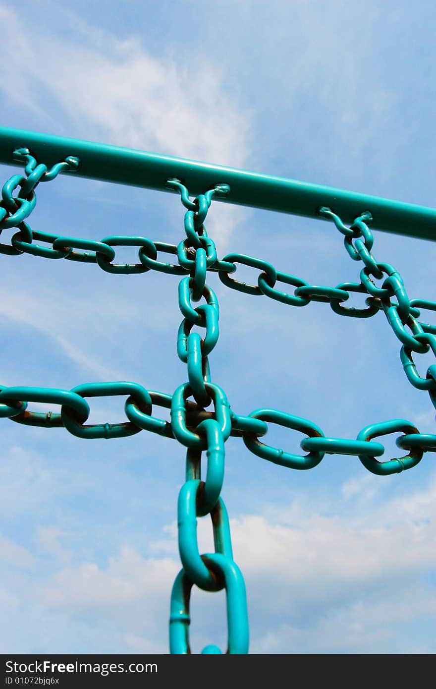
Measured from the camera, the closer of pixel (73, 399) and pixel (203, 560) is pixel (203, 560).
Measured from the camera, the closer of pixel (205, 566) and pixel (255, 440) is pixel (205, 566).
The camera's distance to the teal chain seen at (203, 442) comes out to 0.818 m.
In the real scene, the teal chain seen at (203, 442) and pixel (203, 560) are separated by 0.129 m, point to point.
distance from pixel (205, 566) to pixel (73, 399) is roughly 0.245 m
